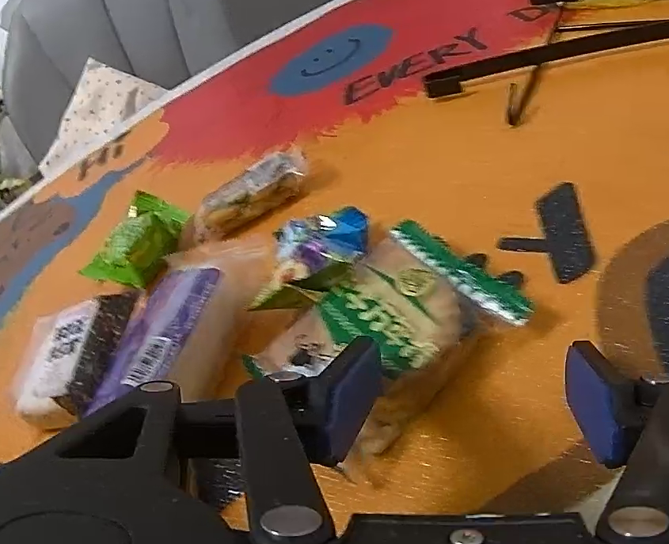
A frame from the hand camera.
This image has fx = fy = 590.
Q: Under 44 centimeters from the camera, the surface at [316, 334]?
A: yes
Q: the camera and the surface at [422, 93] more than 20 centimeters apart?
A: yes
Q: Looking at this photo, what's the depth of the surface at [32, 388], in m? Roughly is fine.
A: 0.24 meters
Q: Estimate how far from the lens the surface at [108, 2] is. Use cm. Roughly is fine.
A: 94 centimeters
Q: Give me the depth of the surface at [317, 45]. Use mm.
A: 438 millimeters
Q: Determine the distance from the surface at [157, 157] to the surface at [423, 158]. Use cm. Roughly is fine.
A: 23 centimeters
